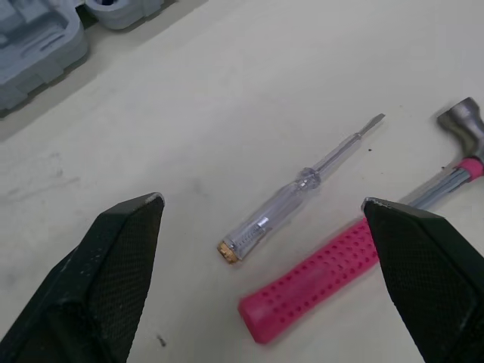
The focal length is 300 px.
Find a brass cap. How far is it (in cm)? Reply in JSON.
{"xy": [228, 253], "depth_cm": 15.4}
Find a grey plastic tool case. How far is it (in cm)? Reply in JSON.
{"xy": [42, 41], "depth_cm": 17.3}
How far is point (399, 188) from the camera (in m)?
0.17
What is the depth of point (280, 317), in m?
0.14
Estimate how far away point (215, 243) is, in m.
0.16
